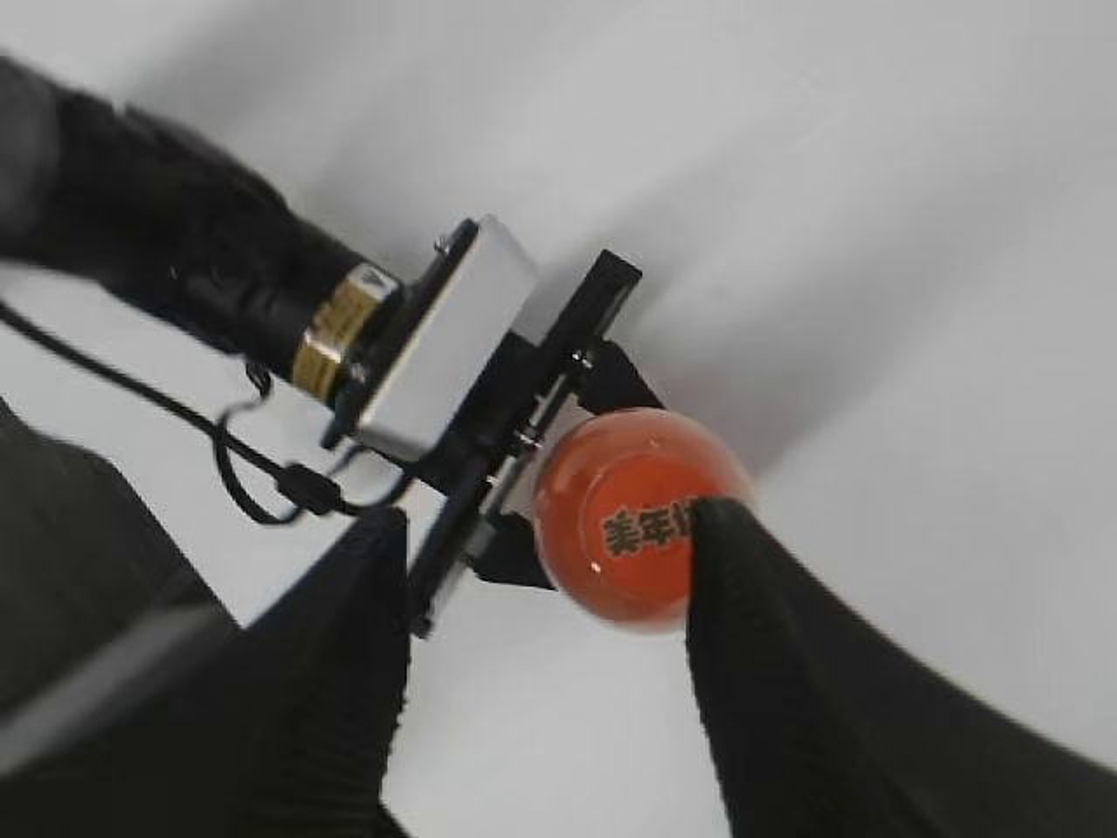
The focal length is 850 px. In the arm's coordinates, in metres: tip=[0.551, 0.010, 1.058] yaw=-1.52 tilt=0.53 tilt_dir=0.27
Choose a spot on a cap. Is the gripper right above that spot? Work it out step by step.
Cap: pixel (632, 521)
Spot straight below the gripper: (584, 533)
Gap right in the image: about 0.009 m
Gap up in the image: about 0.003 m
Image right, in the arm's axes = (cos(yaw), sin(yaw)) = (cos(-1.52), sin(-1.52)) = (0.051, -0.999)
Image up, in the arm's axes = (-sin(yaw), cos(yaw)) = (0.999, 0.051)
Move = gap right * image right + gap up * image up = 0.009 * (0.051, -0.999) + 0.003 * (0.999, 0.051) = (0.003, -0.009) m
Goal = tip + move = (0.551, 0.010) + (0.003, -0.009) = (0.554, 0.001) m
Length of the move = sqrt(0.003^2 + (-0.009)^2) = 0.009 m
Lined up (within 0.02 m)? 0.009 < 0.02, so yes
